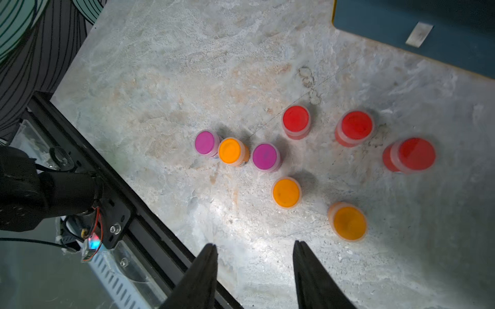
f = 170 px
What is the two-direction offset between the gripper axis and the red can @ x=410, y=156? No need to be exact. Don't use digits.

right by six inches and up by zero inches

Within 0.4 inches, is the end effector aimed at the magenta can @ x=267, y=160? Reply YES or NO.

NO

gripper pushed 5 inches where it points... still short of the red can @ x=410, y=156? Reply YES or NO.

NO

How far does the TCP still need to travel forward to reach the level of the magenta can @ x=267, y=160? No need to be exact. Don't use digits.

five inches

